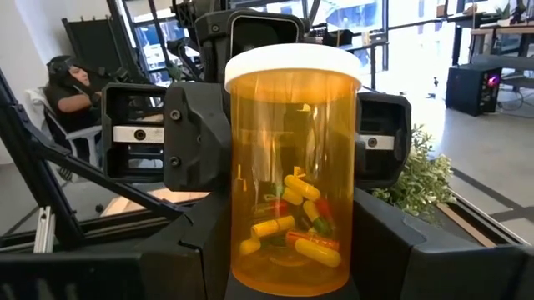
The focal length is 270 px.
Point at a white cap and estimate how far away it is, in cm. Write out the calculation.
Pixel: (280, 57)
Edges: (226, 69), (358, 59)
Apparent size = sqrt((358 - 226)^2 + (69 - 59)^2) = 132 px
Physical size ≈ 4.0 cm
Distance = focal length * physical size / apparent size = 270 * 4.0 / 132 = 8.2 cm
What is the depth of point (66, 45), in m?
3.585
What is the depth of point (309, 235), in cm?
7.8
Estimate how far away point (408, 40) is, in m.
3.586
